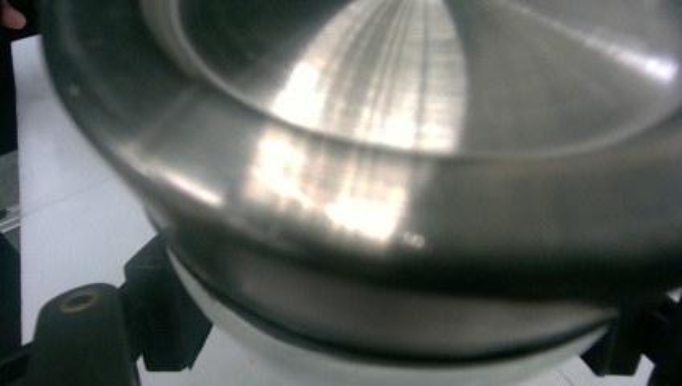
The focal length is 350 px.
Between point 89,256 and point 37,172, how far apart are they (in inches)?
3.70

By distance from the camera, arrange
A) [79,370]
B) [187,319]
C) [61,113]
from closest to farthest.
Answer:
[79,370] < [187,319] < [61,113]

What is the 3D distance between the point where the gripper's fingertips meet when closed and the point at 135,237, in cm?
15.6

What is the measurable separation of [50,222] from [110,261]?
56mm

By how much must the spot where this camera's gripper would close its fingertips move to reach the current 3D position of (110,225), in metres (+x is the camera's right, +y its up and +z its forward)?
(-0.146, -0.013, 0.095)

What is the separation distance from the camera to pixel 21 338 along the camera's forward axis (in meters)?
0.169

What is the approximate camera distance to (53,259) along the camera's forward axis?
195 millimetres

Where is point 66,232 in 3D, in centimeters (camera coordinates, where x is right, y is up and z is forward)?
(-16.3, -2.4, 20.6)

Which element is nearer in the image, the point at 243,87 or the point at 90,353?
the point at 90,353

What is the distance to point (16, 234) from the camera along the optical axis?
207 millimetres

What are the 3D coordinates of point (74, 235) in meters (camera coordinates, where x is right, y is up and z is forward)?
(-0.156, -0.025, 0.204)

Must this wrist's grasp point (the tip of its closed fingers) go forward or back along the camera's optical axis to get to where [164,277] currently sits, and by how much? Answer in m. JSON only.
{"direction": "back", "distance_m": 0.048}

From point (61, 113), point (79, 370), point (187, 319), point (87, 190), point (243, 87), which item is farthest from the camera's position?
point (61, 113)

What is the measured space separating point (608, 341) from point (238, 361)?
5.48 inches

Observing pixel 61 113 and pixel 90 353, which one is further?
pixel 61 113

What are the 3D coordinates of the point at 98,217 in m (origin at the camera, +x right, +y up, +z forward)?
(-0.147, -0.015, 0.211)

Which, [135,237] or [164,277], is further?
[135,237]

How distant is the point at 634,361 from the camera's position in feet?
0.227

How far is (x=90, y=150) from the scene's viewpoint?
249 mm

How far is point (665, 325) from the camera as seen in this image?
0.063 m

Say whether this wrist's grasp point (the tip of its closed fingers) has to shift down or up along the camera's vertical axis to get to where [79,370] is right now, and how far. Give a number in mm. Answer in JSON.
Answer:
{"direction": "down", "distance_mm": 18}

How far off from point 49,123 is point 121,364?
0.307m

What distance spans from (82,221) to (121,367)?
206 millimetres

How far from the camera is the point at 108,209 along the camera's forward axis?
0.214 m

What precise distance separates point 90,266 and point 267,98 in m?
0.134

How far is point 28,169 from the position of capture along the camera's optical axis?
0.788 feet

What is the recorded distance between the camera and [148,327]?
0.214 feet
